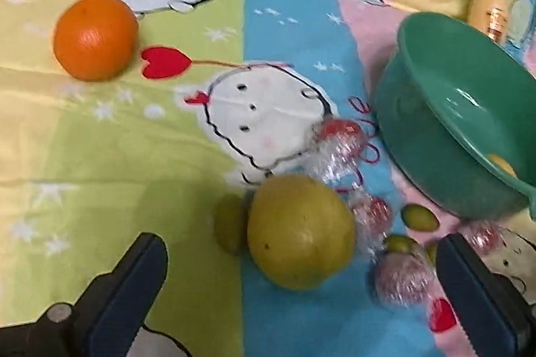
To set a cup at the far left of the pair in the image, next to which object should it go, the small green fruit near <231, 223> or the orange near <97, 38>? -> the orange
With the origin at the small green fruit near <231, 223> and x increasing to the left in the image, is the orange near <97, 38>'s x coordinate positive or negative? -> positive
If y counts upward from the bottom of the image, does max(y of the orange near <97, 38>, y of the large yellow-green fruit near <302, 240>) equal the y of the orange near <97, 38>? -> yes
